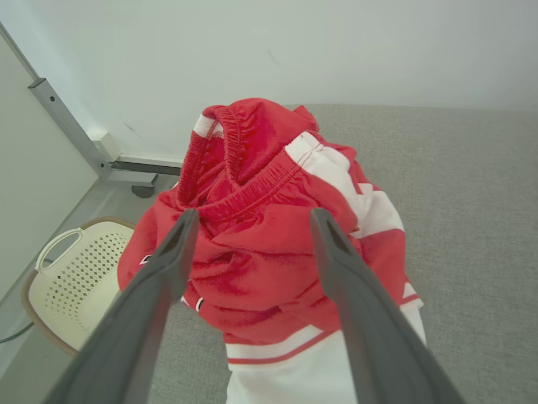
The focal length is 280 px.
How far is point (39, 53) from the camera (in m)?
0.657
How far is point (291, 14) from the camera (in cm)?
46.3
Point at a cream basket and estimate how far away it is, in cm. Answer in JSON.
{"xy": [74, 272], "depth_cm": 63.1}
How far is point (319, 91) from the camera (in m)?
0.541
